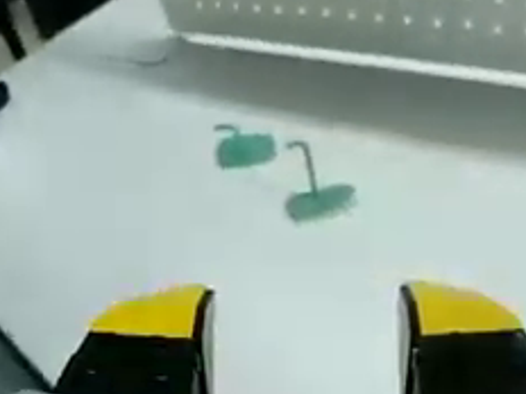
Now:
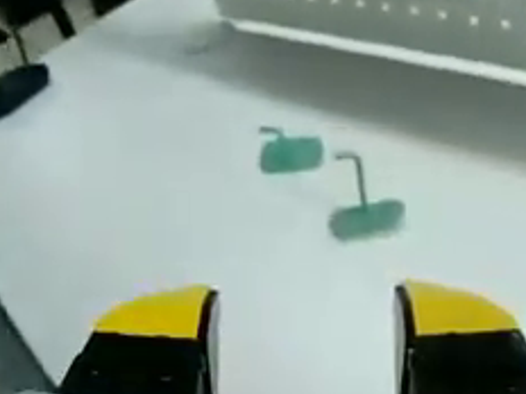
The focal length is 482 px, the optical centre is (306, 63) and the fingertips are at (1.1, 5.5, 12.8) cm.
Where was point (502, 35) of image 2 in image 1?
[434, 33]
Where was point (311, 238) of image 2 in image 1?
[270, 223]
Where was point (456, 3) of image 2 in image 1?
[392, 6]
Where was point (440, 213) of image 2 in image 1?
[390, 195]
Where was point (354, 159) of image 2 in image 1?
[303, 147]
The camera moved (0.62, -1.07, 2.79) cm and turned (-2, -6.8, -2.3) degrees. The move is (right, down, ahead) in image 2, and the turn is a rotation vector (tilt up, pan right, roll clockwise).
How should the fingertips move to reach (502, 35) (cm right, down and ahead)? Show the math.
Same point in image 1: (434, 33)
Lens distortion: too large to triangulate
Depth ≈ 34.2 cm
Right of the camera ≈ 14.8 cm
Down from the camera ≈ -2.2 cm
Offset = (right, down, depth) - fingertips = (14.8, -2.2, 34.2) - (1.1, 5.5, 12.8) = (13.7, -7.7, 21.4) cm
Would the fingertips close on that exact spot? no
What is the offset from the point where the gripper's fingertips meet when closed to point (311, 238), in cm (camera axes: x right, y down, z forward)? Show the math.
Same point in image 1: (270, 223)
Lens distortion: small
Corrected for the turn = (270, 223) rotated by (2, 6.8, 2.3) degrees = (321, 204)
Disparity in y = 204 - 238 = -34 px
Pixels from centre = 204 - 63 = 141 px
Depth = (focal length * move down - pixels from centre * move ahead) / disparity = (482 * (-1.07) - 141 * 2.79) / (-34) = (-515.74 - 393.39) / (-34) = -909.13 / (-34) = 26.7 cm
Right of the camera ≈ 0.3 cm
Down from the camera ≈ 10.2 cm
Offset = (right, down, depth) - fingertips = (0.3, 10.2, 26.7) - (1.1, 5.5, 12.8) = (-0.8, 4.7, 13.9) cm
Would the fingertips close on that exact spot? no
